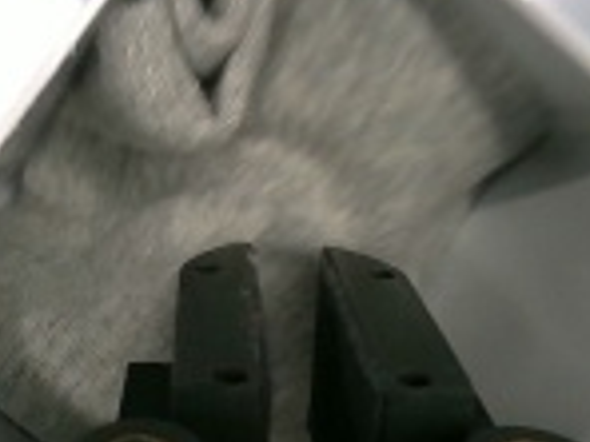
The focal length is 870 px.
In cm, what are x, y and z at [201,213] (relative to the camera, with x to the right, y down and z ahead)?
(-1.2, -0.1, 10.7)

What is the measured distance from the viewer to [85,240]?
11.6 cm

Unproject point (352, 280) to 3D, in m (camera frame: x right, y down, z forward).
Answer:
(0.006, 0.007, 0.094)

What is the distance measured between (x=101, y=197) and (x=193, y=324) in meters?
0.038

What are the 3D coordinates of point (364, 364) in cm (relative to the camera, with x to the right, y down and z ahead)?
(0.6, 1.3, 7.9)

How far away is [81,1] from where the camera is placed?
0.455 feet

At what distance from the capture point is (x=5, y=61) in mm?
137

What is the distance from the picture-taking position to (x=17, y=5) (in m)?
0.136

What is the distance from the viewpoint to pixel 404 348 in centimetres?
8.1

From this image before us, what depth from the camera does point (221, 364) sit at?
77 millimetres

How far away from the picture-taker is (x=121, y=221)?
113 mm

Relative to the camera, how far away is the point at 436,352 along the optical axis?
0.081 metres

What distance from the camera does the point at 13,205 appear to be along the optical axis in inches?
4.94
